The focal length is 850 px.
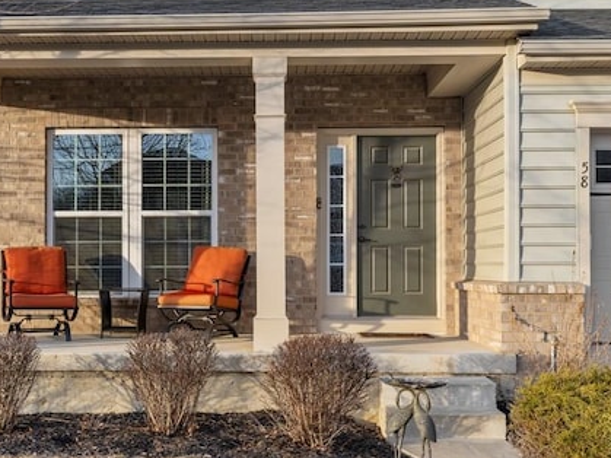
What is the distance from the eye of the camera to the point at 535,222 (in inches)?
266

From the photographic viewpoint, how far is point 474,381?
6.30 meters

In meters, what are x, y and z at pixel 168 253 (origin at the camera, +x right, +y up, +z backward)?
(-1.34, -0.24, -8.25)

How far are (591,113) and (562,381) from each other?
305 centimetres

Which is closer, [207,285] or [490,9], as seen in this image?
[490,9]

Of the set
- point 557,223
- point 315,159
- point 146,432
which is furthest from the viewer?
point 315,159

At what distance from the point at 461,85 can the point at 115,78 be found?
3.28 m

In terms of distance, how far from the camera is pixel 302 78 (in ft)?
26.7

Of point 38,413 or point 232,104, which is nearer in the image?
point 38,413

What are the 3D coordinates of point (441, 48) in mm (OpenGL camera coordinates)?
(1063, 1414, -6670)

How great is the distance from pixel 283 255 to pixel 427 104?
2.54 m

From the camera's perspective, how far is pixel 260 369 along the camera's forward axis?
635 cm

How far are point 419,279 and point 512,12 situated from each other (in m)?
2.88

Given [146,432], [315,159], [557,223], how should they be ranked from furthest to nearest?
[315,159] > [557,223] > [146,432]

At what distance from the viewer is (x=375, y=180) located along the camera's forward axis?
827cm

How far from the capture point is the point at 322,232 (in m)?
8.25

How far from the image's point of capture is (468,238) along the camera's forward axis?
26.0ft

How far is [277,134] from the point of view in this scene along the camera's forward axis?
652cm

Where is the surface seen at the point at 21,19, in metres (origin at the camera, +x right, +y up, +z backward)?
(-2.17, 1.60, -6.32)

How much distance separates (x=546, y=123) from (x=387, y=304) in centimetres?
244

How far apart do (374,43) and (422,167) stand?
1.93 metres

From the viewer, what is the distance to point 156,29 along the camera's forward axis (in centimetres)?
640
